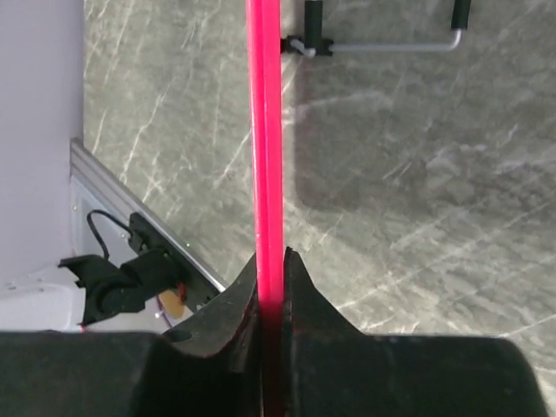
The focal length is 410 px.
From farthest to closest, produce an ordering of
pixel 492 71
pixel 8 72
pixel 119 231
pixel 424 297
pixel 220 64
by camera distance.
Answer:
pixel 119 231 → pixel 8 72 → pixel 220 64 → pixel 424 297 → pixel 492 71

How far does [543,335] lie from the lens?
296 mm

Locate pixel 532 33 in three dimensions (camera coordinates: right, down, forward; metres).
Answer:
(0.159, -0.109, 0.246)

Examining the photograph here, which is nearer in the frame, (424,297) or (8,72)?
(424,297)

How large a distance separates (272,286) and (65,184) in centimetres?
76.5

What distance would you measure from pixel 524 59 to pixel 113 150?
0.559m

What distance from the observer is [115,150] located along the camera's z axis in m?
0.628

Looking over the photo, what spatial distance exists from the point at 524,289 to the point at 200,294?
1.346 ft

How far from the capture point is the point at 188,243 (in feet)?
1.881

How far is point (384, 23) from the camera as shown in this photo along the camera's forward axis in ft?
1.000

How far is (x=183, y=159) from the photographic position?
52.1cm

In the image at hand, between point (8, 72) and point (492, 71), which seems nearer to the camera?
point (492, 71)

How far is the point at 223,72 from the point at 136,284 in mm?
298

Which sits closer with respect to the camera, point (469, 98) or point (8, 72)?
point (469, 98)

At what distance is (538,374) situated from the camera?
0.306m

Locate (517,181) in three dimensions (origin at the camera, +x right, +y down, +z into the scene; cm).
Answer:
(16.7, -1.9, 27.7)

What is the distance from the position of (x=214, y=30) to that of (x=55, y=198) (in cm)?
50.9

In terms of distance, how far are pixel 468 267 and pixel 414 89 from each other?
0.478ft

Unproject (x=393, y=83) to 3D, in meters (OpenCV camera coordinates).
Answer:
(0.090, -0.098, 0.314)

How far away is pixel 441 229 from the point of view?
1.064 feet

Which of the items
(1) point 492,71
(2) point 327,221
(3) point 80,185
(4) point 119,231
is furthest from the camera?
(3) point 80,185

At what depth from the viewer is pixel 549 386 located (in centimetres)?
30.4

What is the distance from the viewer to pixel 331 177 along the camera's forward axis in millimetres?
380
